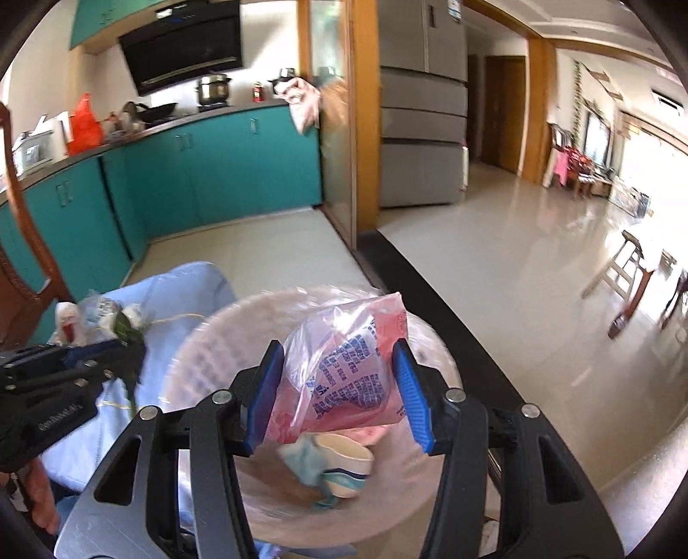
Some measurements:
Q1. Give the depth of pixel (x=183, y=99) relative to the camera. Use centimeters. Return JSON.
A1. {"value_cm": 137.9}

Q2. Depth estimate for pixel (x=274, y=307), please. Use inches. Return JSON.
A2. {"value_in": 12.2}

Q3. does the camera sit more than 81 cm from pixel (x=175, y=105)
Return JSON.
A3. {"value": true}

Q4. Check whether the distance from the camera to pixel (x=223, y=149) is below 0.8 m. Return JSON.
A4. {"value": false}

